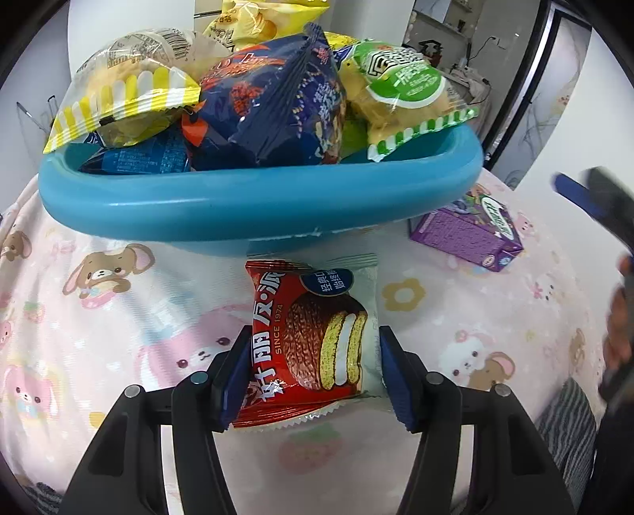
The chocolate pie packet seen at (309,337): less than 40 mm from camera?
no

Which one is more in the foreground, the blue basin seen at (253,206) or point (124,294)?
blue basin seen at (253,206)

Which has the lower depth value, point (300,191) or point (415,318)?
point (300,191)

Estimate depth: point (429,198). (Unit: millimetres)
77

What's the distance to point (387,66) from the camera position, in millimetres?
107

